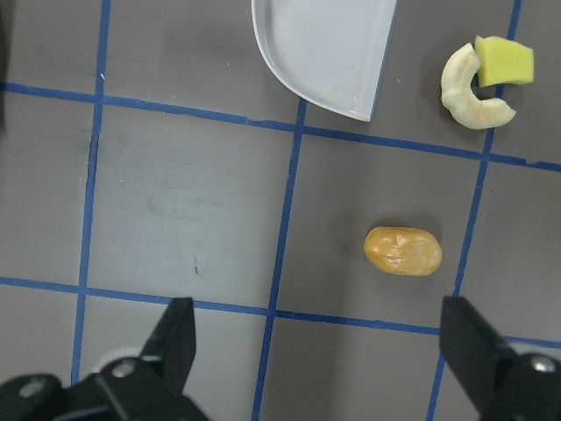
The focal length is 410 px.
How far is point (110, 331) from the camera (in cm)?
52.0
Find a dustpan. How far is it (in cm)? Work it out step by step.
Position in the image: (322, 47)
Opposite edges: (265, 60), (382, 60)
Apparent span = 382 - 265 = 117 px
True span ≈ 13.9 cm
Distance = focal length × true span / apparent span = 410 × 13.9 / 117 = 48.7 cm
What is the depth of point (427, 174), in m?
0.514
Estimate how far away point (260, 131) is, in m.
0.495
